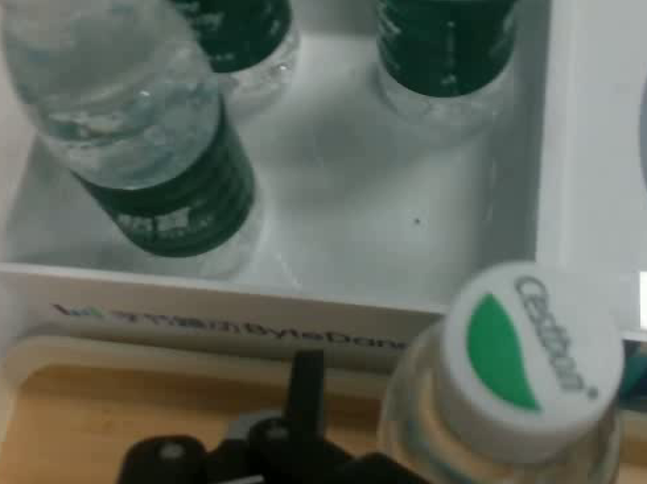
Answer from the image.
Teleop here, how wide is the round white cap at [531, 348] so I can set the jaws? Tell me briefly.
Around 3.5 centimeters across.

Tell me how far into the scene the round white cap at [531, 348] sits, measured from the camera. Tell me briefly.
It's roughly 16.0 centimeters from the lens.

